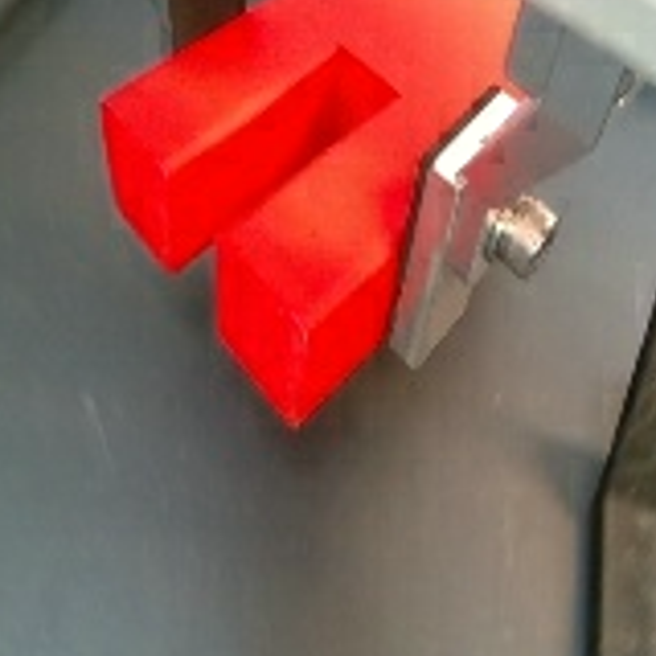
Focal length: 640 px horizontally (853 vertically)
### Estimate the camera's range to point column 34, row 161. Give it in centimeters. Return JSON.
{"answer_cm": 18.8}

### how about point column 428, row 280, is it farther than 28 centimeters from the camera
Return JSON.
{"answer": false}

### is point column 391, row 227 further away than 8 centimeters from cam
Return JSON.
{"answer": true}

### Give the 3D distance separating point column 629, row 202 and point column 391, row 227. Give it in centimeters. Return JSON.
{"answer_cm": 11.4}

